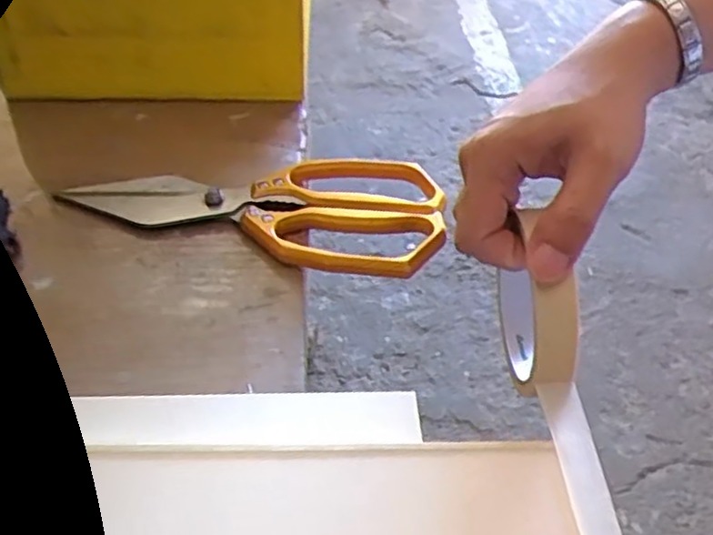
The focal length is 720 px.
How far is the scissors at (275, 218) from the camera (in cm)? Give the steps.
Edges: (56, 194), (445, 223)
Actual span parallel to the image plane ~ 23.2 cm
Span in pixels = sqrt((445 - 56)**2 + (223 - 194)**2) = 390 px
Depth = focal length * actual span / span in pixels = 720 * 23.2 / 390 = 42.8 cm
